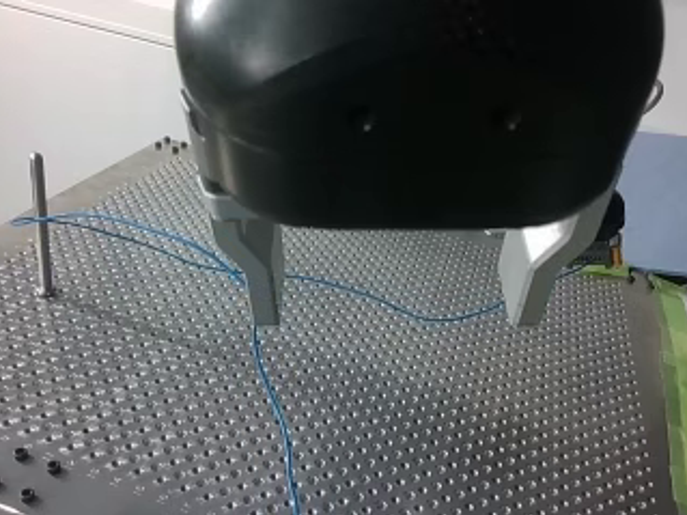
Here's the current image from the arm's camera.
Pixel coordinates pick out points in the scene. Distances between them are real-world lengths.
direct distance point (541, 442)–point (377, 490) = 7.3 inches
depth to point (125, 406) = 22.7 inches
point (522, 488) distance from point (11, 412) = 17.4 inches
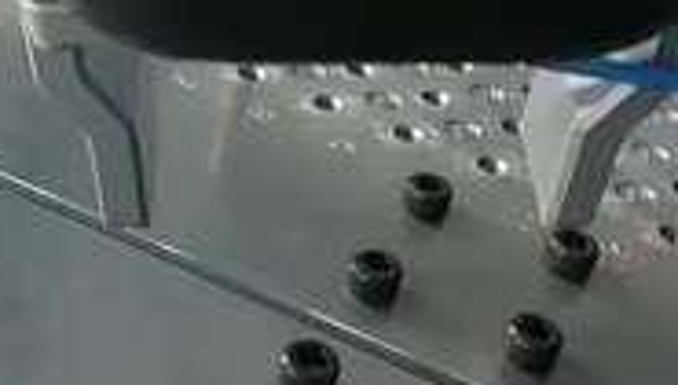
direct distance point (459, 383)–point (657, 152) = 4.0 inches
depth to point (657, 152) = 10.5 inches
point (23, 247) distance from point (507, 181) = 4.1 inches
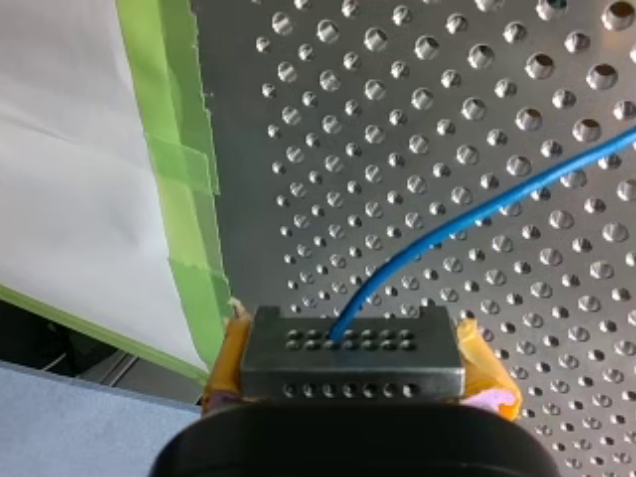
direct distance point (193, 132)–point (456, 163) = 5.3 inches
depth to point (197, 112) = 11.5 inches
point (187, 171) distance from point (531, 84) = 7.3 inches
